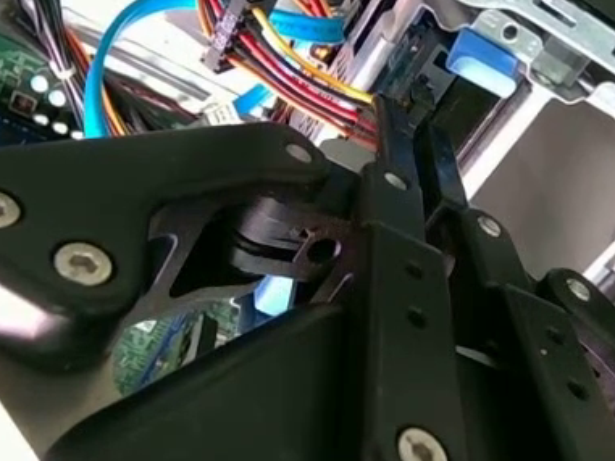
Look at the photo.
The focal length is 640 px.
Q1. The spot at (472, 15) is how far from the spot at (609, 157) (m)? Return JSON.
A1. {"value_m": 0.090}

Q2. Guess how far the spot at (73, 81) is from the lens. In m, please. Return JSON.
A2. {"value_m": 0.245}

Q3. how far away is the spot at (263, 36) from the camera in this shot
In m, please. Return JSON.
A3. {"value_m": 0.149}

